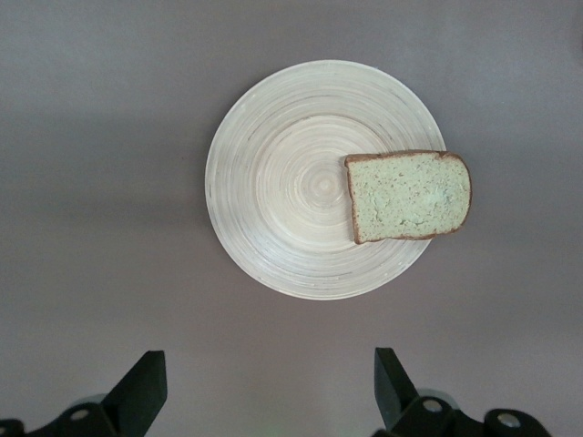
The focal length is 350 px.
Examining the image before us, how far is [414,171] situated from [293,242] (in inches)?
7.11

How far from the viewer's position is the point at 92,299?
0.520 metres

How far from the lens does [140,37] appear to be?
406mm

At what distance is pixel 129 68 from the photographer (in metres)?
0.416

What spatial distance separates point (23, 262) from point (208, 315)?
0.270 meters

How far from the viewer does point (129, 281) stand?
0.512 meters

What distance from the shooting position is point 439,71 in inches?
16.89

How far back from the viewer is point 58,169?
454mm

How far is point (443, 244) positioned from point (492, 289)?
11.4 centimetres

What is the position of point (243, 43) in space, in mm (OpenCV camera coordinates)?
(-60, -211, 413)

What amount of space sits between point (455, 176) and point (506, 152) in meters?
0.114

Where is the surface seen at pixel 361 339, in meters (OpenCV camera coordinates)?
(0.106, 0.185, 0.558)

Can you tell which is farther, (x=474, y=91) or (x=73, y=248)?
(x=73, y=248)

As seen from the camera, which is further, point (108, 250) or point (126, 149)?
point (108, 250)

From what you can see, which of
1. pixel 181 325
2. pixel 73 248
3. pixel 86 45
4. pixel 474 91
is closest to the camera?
pixel 86 45

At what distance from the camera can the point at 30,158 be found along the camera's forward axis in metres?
0.448

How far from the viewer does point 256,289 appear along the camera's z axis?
525mm

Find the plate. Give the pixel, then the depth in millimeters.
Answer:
[291,182], 462 millimeters
